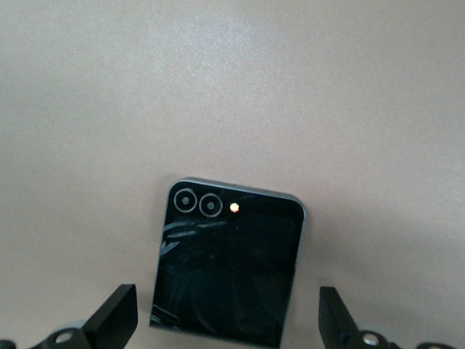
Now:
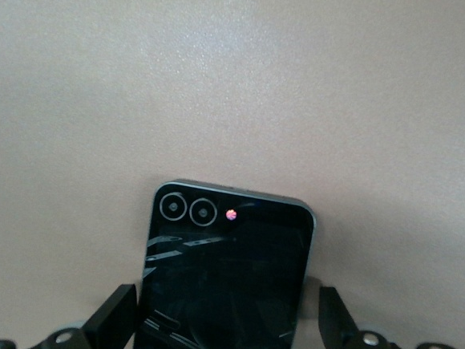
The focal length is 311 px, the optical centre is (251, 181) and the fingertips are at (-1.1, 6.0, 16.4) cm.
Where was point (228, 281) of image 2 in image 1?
[232, 264]
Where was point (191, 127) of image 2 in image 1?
[199, 133]
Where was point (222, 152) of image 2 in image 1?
[226, 154]
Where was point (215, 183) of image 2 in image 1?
[220, 180]
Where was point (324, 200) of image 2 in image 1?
[313, 196]
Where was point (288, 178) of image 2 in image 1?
[282, 177]
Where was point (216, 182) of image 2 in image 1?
[221, 180]
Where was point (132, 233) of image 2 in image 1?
[148, 224]
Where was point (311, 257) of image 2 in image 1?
[302, 244]
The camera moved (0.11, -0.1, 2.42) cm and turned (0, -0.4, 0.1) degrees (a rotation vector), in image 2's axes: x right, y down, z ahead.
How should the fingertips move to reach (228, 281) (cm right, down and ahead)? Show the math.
Same point in image 1: (232, 264)
Lens distortion: small
Corrected for the turn = (232, 264) rotated by (0, 0.4, -0.1) degrees = (234, 264)
Parallax in y = 264 - 281 = -17 px
Pixels from centre = 264 - 181 = 83 px
Depth = (focal length × move down - pixels from centre × move ahead) / parallax = (311 × (-0.1) - 83 × 2.42) / (-17) = (-31.1 - 200.86) / (-17) = -231.96 / (-17) = 13.6 cm
Right of the camera = (x - centre x) × depth / focal length = (228 - 251) × 13.6 / 311 = -1.0 cm
Down from the camera = (y - centre y) × depth / focal length = (281 - 181) × 13.6 / 311 = 4.4 cm
From the fingertips = (right, down, depth) - fingertips = (-1.0, 4.4, 13.6) - (-1.1, 6.0, 16.4) = (0.1, -1.6, -2.8) cm
Would the fingertips close on that exact spot? no
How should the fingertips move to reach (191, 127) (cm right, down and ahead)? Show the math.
Same point in image 1: (199, 133)
Lens distortion: small
Corrected for the turn = (199, 133) rotated by (0, 0.4, -0.1) degrees = (201, 133)
Parallax in x = 201 - 191 = 10 px
Pixels from centre = 201 - 251 = -50 px
Depth = (focal length × move right - pixels from centre × move ahead) / parallax = (311 × 0.11 - (-50) × 2.42) / 10 = (34.21 - (-121)) / 10 = 155.21 / 10 = 15.5 cm
Right of the camera = (x - centre x) × depth / focal length = (191 - 251) × 15.5 / 311 = -3.0 cm
Down from the camera = (y - centre y) × depth / focal length = (127 - 181) × 15.5 / 311 = -2.7 cm
From the fingertips = (right, down, depth) - fingertips = (-3.0, -2.7, 15.5) - (-1.1, 6.0, 16.4) = (-1.9, -8.7, -0.9) cm
Would the fingertips close on that exact spot? no
